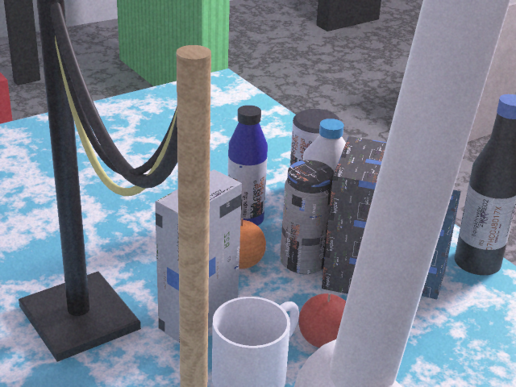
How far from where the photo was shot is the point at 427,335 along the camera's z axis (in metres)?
1.010

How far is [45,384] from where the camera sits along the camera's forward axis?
0.922 metres

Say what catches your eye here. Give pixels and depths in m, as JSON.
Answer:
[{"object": "mug", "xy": [251, 330], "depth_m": 0.955}]

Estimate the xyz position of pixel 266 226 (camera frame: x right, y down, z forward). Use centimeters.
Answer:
(1.1, 4.4, 118.3)

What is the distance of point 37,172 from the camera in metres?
1.275

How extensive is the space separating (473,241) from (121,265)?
43.8cm

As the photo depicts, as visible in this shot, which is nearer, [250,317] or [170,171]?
[170,171]

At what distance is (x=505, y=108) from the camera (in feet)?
3.293

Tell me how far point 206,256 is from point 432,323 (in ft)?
1.405

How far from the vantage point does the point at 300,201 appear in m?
1.034

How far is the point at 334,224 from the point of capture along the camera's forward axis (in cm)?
101.9

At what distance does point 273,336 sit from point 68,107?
32.3 cm

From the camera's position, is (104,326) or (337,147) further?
(337,147)

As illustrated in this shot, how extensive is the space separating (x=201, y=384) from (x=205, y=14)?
2.081 m

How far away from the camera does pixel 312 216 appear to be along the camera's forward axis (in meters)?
1.043

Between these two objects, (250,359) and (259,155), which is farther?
(259,155)

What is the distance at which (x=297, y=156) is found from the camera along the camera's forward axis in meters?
1.195

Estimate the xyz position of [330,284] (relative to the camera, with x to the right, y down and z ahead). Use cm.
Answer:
(8.7, 11.0, 106.6)
